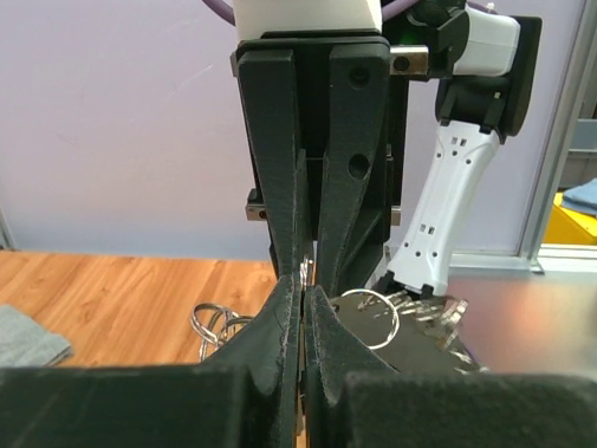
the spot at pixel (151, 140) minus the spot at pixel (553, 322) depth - 13 cm.
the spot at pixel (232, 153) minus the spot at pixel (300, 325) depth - 71 cm.
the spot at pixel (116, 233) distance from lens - 91 cm.
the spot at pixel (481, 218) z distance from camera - 82 cm.
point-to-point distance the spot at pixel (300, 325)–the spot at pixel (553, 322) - 71 cm.
